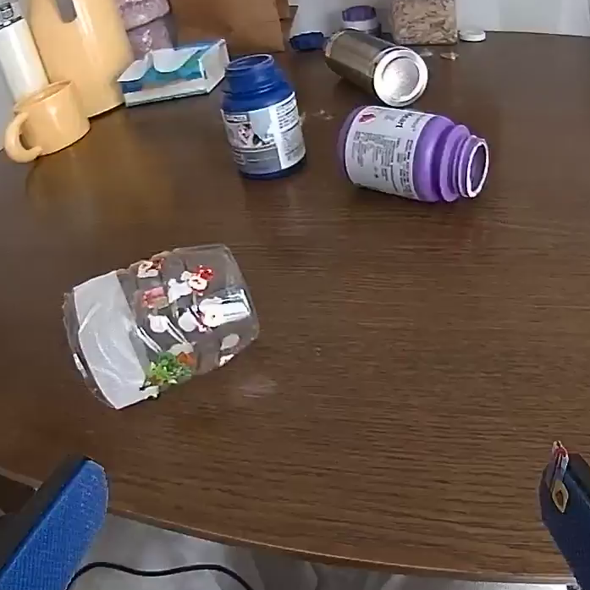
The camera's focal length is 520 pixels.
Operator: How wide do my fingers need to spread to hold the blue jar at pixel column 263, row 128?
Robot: 0.061 m
